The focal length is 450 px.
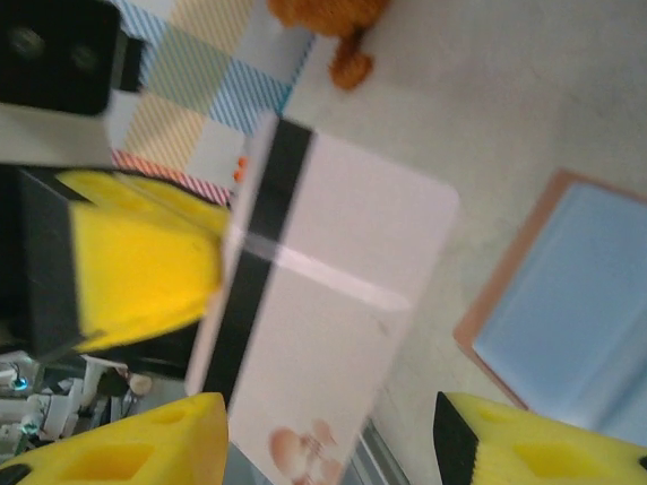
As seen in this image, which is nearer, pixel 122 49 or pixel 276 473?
pixel 276 473

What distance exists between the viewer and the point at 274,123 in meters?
0.103

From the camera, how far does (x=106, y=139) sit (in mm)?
179

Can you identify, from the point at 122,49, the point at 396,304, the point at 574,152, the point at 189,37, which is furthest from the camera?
the point at 189,37

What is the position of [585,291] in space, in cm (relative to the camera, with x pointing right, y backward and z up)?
(11.0, -18.4, -2.0)

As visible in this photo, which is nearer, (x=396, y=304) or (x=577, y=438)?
(x=577, y=438)

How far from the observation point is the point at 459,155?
0.947 feet

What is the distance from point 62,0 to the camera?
0.471 ft

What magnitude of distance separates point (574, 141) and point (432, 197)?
0.180 metres

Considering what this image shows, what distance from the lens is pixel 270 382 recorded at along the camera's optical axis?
110mm

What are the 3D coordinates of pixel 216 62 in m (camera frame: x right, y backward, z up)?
(-0.141, -0.587, 0.237)

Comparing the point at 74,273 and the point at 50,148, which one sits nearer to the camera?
the point at 74,273

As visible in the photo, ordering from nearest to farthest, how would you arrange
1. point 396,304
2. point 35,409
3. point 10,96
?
point 396,304, point 10,96, point 35,409

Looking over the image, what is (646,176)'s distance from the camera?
189 mm

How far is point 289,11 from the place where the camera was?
41.9cm

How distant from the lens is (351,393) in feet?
0.315

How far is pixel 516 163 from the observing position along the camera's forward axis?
0.815 ft

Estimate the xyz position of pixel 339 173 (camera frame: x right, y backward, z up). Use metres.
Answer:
(0.003, -0.094, 0.015)

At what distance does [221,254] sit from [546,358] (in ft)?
0.494

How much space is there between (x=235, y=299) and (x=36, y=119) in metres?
0.109

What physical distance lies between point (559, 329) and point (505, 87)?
157mm

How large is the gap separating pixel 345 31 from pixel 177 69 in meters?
0.252

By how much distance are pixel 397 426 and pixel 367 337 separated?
0.199 meters
